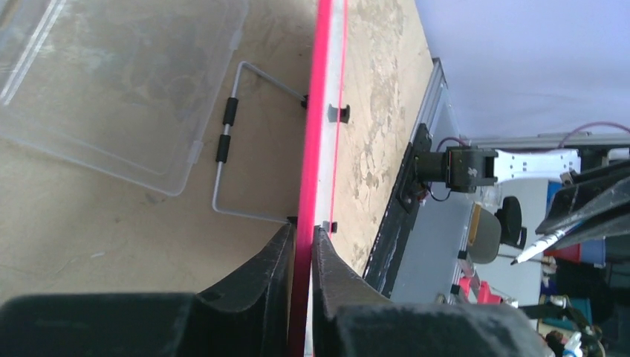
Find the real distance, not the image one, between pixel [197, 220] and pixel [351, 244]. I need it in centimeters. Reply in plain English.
From pixel [197, 220] to pixel [351, 244] it is 27.7 cm.

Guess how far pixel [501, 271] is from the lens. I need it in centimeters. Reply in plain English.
From the viewpoint of this photo, pixel [501, 271] is 244.6 cm away.

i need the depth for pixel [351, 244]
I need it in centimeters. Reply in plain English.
Looking through the camera, pixel [351, 244] is about 50.5 cm away.

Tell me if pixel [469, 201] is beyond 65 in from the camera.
No

